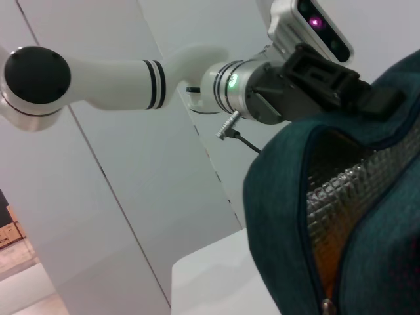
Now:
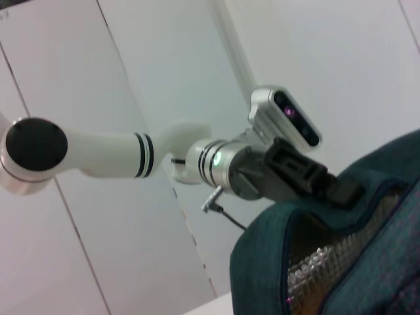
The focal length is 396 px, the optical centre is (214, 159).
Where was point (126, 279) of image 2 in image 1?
[154, 215]
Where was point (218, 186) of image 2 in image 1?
[235, 111]
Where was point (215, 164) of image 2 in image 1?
[231, 87]
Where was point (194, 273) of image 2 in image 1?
[219, 208]
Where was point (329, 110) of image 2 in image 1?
[358, 29]
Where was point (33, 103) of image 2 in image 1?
[46, 42]
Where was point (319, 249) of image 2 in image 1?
[347, 168]
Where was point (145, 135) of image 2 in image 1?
[155, 62]
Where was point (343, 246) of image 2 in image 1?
[375, 163]
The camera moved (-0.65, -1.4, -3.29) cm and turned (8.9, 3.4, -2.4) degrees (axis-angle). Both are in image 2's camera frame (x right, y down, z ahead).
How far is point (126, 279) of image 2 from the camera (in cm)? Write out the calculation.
Same point in image 1: (154, 215)
Lens distortion: small
Corrected for the turn = (154, 215) rotated by (-8.9, -3.4, 2.4) degrees = (123, 277)
Parallax in x = 123 - 126 = -3 px, too small to triangulate
Estimated depth ≈ 143.8 cm
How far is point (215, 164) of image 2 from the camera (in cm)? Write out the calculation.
Same point in image 1: (231, 87)
Lens distortion: small
Corrected for the turn = (231, 87) rotated by (-8.9, -3.4, 2.4) degrees = (209, 150)
Parallax in y = 150 - 164 = -14 px
Pixels from centre = 150 - 159 = -9 px
Depth = (focal length · move down - pixels from centre · move ahead) / parallax = (396 · (-1.4) - (-9) · (-3.29)) / (-14) = (-554.4 - 29.61) / (-14) = -584.01 / (-14) = 41.7 cm
